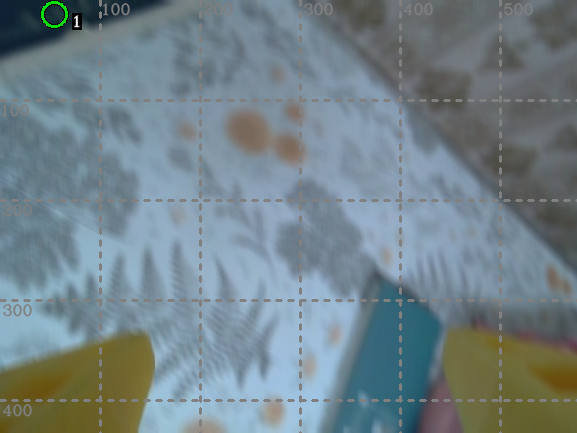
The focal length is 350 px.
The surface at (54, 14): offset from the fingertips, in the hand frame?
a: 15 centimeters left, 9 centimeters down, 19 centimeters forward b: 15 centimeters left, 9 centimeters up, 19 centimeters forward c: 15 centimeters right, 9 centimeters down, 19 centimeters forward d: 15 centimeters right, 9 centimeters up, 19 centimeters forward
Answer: b
